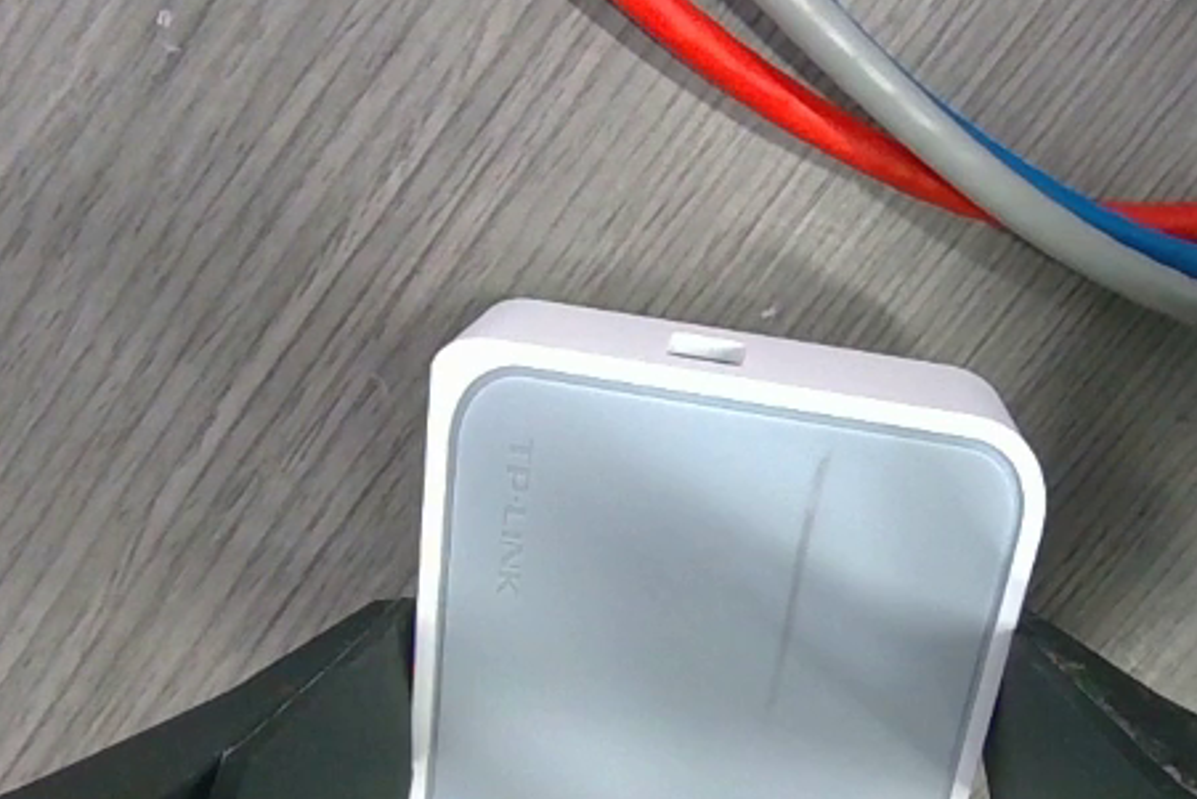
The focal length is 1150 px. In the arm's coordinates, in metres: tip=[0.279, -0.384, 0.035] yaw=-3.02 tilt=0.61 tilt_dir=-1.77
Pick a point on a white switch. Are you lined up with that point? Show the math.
White switch: at (717, 723)
Going straight down, the gripper lands at: (689, 626)
Error right in the picture ≈ 0.001 m
Error up in the picture ≈ -0.007 m
Picture right, in the arm's axes = (cos(yaw), sin(yaw)) = (cos(-3.02), sin(-3.02)) = (-0.993, -0.121)
Picture up, in the arm's axes = (-sin(yaw), cos(yaw)) = (0.121, -0.993)
Move = error right * picture right + error up * picture up = 0.001 * (-0.993, -0.121) + (-0.007) * (0.121, -0.993) = (-0.002, 0.007) m
Goal = tip + move = (0.279, -0.384) + (-0.002, 0.007) = (0.277, -0.377) m
Length of the move = sqrt((-0.002)^2 + 0.007^2) = 0.007 m
Lined up (within 0.02 m)? 0.007 < 0.02, so yes
